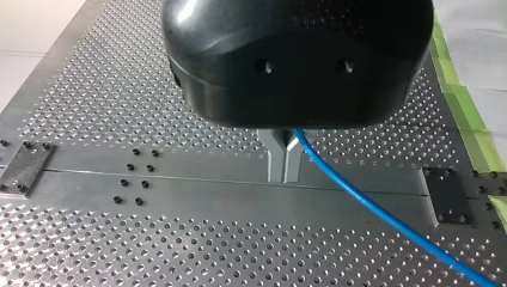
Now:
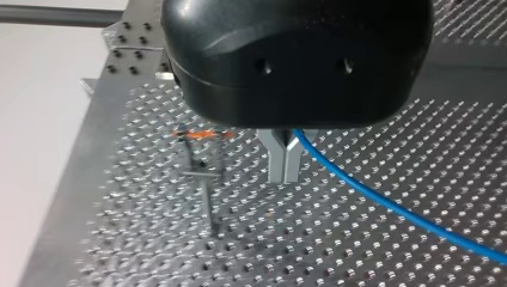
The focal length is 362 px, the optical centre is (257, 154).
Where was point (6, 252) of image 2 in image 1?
out of view
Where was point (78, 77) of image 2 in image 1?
out of view
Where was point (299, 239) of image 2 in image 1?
out of view
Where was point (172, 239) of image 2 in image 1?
out of view
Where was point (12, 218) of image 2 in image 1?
out of view
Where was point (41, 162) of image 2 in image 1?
out of view
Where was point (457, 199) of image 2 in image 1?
out of view
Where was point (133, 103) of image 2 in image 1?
out of view
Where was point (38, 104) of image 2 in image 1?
out of view
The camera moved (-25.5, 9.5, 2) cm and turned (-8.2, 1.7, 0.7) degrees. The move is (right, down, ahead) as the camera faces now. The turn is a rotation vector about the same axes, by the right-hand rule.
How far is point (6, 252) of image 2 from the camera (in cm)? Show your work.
Match in image 1: out of view, so can't triangulate
Estimated depth ≈ 38.9 cm
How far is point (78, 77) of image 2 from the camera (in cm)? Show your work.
Match in image 1: out of view, so can't triangulate
Estimated depth ≈ 53.2 cm
